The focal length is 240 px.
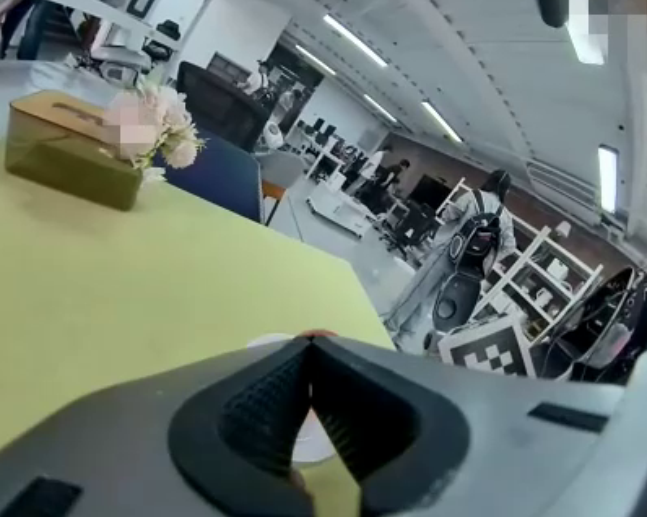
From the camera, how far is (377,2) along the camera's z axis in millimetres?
1838

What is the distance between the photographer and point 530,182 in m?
3.60

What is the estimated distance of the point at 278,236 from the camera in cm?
55.9

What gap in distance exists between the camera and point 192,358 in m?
0.23

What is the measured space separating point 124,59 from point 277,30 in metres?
3.99

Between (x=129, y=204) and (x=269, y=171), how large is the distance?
51.95 inches

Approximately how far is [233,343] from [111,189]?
272mm

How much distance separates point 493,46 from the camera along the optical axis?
1.72 metres

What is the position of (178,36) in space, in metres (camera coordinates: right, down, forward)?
(-2.782, -4.203, 3.063)

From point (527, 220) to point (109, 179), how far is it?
4.93 meters

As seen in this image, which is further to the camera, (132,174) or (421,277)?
(421,277)

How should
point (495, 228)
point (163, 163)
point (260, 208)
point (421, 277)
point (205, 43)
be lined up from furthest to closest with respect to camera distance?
1. point (205, 43)
2. point (421, 277)
3. point (495, 228)
4. point (260, 208)
5. point (163, 163)

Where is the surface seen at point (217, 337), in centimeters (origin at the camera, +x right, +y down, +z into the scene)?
(-12.1, 9.4, 26.9)

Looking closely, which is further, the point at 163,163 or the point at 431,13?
the point at 431,13

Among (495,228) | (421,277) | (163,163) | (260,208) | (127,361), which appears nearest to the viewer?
(127,361)

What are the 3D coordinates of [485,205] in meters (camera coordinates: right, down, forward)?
(1.192, -0.350, 1.619)

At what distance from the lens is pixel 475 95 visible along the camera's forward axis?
9.204 ft

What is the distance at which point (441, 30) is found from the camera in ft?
6.08

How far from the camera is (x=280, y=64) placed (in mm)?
3765

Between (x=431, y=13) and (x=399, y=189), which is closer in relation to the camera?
(x=431, y=13)

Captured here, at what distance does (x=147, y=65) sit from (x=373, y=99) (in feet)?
13.41

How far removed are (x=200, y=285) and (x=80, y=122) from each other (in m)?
0.27

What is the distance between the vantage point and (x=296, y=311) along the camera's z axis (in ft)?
1.30
